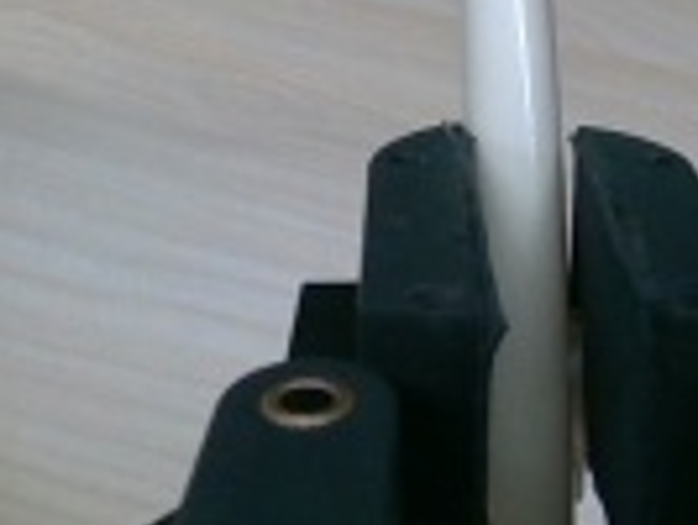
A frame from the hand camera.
The distance from the camera to the spot at (55,391) exceeds that to the tube at (516,170) by 20 cm.
Measured from the camera, the spot at (191,81) is 35 cm away.
Between the spot at (448,249) and the spot at (427,65), the lens is nearest to the spot at (448,249).
The range from the camera to the spot at (396,175) is 9 cm.
The distance between the lens and the spot at (154,454) is 29 cm.
